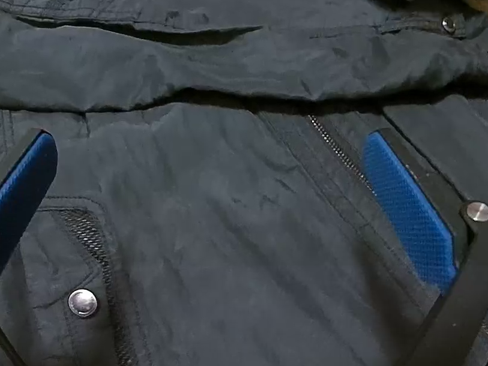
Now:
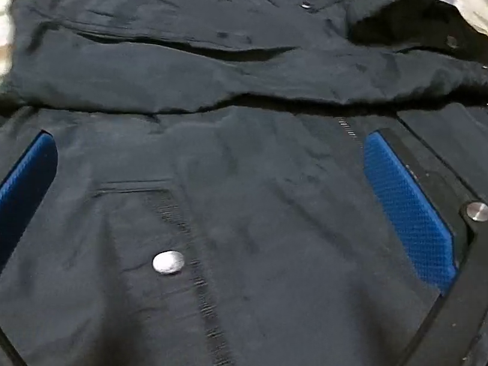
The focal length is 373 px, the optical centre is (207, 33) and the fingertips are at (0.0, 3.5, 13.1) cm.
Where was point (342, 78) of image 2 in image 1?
[316, 66]
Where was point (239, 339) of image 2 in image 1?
out of view
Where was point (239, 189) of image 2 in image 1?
[174, 212]
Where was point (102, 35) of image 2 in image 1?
[38, 18]
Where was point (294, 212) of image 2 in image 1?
[241, 244]
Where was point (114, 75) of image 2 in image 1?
[45, 65]
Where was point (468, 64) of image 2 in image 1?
[471, 47]
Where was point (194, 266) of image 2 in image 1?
[111, 308]
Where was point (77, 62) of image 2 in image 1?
[7, 51]
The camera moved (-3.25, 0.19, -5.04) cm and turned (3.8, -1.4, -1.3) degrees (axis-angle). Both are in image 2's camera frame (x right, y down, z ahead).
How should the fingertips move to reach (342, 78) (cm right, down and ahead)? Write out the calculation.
Same point in image 1: (316, 66)
Lens distortion: too large to triangulate
Depth ≈ 27.3 cm
Right of the camera ≈ 10.4 cm
Down from the camera ≈ 3.5 cm
Offset = (right, down, depth) − fingertips = (10.4, 3.5, 27.3) − (0.0, 3.5, 13.1) = (10.4, 0.0, 14.2) cm
Is that point where the fingertips would close? no
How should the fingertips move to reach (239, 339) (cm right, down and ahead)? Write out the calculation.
Same point in image 1: out of view, so can't triangulate
Depth ≈ 12.6 cm
Right of the camera ≈ 1.5 cm
Down from the camera ≈ 13.9 cm
Offset = (right, down, depth) − fingertips = (1.5, 13.9, 12.6) − (0.0, 3.5, 13.1) = (1.5, 10.4, -0.5) cm
Is that point where the fingertips would close? no
